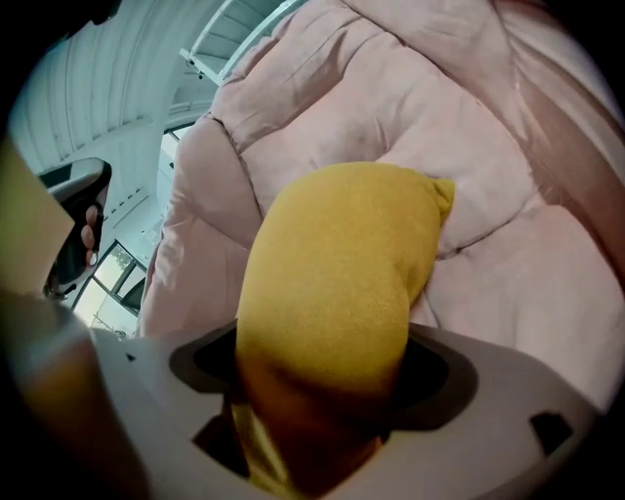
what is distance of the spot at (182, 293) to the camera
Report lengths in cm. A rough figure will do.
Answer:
Around 14 cm.
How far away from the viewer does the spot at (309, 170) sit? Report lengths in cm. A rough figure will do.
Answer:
Depth: 18 cm.
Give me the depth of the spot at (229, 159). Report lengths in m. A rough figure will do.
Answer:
Estimated at 0.23 m.
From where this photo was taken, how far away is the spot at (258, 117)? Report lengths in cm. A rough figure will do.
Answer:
About 19 cm.
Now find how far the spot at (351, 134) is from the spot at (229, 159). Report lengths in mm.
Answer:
About 222 mm.
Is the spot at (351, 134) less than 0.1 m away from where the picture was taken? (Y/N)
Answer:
N
